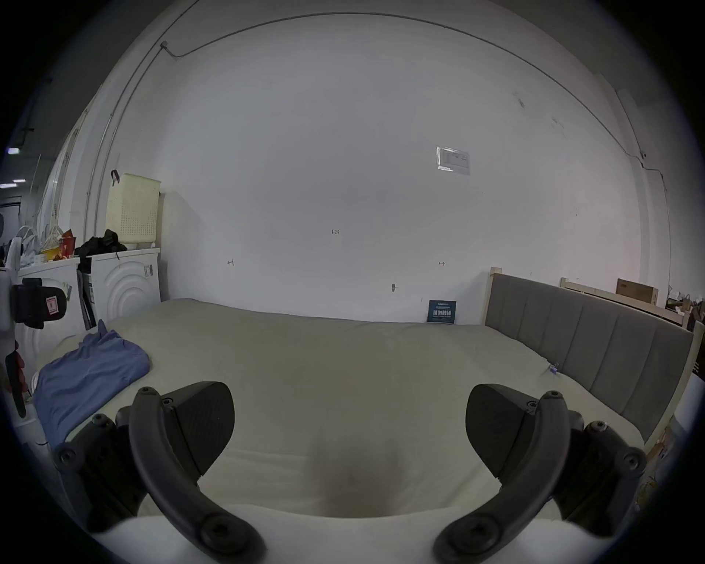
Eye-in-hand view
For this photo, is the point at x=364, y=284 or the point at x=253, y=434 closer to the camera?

the point at x=253, y=434

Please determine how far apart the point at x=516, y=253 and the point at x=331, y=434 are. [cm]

144.3 centimeters

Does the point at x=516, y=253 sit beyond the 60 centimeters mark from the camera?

yes

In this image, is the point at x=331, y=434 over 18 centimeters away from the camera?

yes

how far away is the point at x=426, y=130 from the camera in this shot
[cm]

99.7 centimeters

